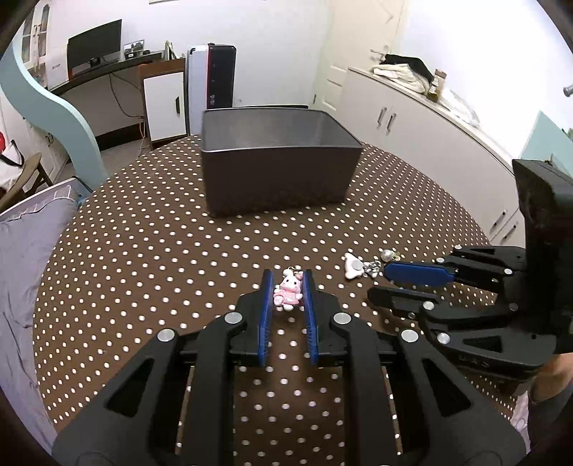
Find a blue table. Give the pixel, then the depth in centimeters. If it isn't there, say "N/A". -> N/A
What's the z-distance of the spot at pixel [280, 409] from the camera? I need it in centimeters. -> About 9.6 cm from the camera.
What distance separates the dark grey open bin from the camera? I need it in centimeters. If it isn't there, say "N/A". -> The dark grey open bin sits about 16.5 cm away.
how far between the spot at pixel [209, 238] and the small pink-and-white bunny charm at [287, 291]
I need it in centimeters. If it isn't there, say "N/A". -> Just about 8.6 cm.
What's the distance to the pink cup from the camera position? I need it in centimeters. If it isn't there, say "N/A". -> N/A
